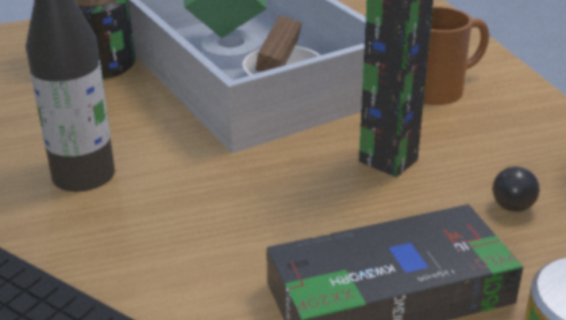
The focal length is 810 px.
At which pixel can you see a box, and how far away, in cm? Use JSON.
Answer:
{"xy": [396, 54], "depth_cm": 68.8}

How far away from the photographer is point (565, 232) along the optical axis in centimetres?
68.4

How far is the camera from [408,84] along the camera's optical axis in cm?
70.3

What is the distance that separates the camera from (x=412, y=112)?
28.72 inches

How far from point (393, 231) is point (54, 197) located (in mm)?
313

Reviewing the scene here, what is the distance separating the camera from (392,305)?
57.1cm

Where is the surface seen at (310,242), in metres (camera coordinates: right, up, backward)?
(0.021, -0.063, -0.617)

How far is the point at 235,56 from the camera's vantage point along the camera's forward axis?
0.92 metres

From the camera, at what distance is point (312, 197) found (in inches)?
28.67

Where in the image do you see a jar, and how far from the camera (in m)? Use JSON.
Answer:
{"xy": [107, 19], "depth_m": 0.880}

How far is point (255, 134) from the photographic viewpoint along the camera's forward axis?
79.4 centimetres

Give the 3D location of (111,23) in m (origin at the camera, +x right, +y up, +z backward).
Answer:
(-0.190, 0.151, -0.885)

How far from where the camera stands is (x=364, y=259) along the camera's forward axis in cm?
60.0

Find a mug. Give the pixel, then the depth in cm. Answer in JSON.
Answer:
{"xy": [451, 54], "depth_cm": 83.3}
